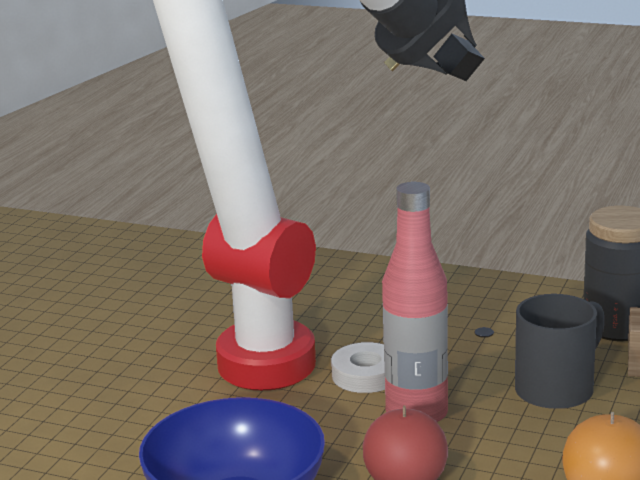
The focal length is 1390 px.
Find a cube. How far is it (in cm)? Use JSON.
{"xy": [458, 57], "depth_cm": 159.7}
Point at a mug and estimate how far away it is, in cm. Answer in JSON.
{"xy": [555, 353], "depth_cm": 130.5}
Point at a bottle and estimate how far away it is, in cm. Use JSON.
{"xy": [415, 311], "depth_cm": 126.1}
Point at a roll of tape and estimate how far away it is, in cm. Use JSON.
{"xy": [359, 367], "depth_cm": 138.0}
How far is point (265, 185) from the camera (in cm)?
130.8
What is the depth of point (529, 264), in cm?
364.5
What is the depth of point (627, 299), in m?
1.419
